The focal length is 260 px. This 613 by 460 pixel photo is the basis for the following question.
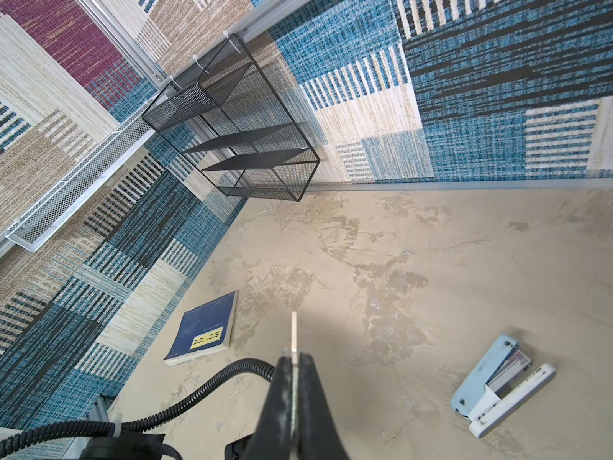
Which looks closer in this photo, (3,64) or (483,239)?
(483,239)

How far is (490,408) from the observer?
0.28 m

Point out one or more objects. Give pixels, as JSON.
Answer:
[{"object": "key", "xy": [294, 331]}]

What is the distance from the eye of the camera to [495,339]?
1.107 feet

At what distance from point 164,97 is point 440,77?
2.083 ft

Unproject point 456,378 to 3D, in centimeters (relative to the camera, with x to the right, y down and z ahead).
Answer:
(18.7, 17.4, 33.5)

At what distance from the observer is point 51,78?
1.847ft

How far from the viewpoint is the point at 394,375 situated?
369 mm

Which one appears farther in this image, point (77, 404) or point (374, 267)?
point (77, 404)

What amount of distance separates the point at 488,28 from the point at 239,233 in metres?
0.69

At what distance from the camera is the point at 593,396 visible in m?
0.27

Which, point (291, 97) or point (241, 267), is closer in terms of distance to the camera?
point (291, 97)

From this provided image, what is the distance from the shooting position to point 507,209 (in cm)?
42.4

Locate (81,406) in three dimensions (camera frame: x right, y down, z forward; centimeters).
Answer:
(-60.0, 43.8, 66.4)

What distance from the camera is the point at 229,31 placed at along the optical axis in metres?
0.44

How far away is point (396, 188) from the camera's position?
0.58 m

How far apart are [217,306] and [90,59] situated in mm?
652

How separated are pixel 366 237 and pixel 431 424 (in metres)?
0.30
